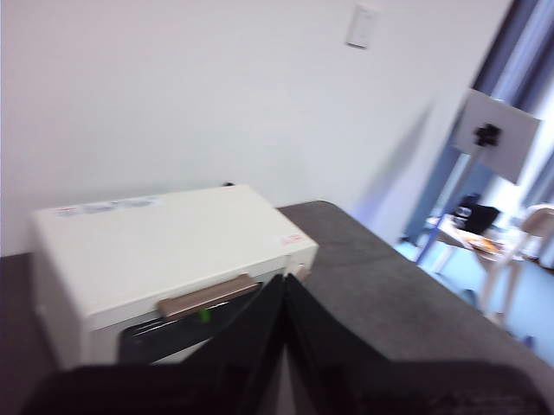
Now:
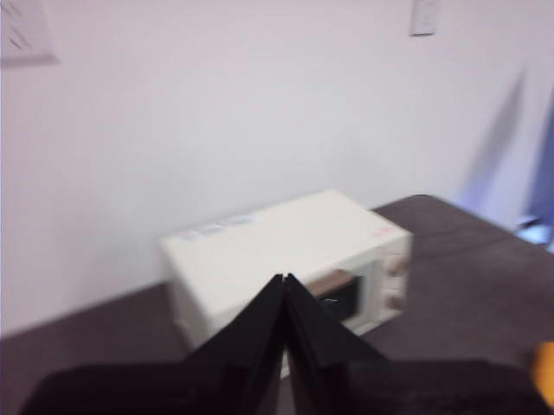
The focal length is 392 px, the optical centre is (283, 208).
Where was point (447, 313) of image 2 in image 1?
hidden
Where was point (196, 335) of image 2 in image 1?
[60, 331]
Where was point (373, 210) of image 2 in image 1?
[278, 209]
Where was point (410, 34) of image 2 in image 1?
[346, 42]
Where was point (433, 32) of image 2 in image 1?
[366, 46]
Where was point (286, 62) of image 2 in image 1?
[218, 35]
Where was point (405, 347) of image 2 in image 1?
hidden
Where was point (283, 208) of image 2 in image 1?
[189, 196]
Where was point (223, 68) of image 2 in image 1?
[145, 21]
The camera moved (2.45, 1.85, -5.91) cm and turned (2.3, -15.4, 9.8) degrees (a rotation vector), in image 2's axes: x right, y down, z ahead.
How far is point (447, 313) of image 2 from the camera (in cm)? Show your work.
Same point in image 1: hidden, so can't triangulate
Depth by eye ≈ 78.2 cm
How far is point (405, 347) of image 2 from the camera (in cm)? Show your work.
Same point in image 1: hidden, so can't triangulate
Depth by eye ≈ 71.3 cm
